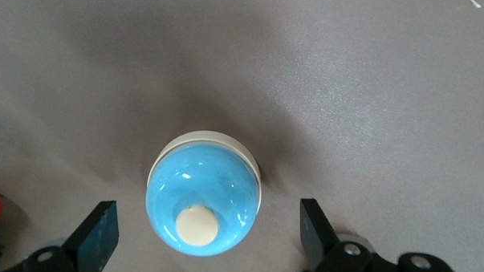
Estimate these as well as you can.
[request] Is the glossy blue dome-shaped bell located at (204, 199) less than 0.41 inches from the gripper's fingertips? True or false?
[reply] False
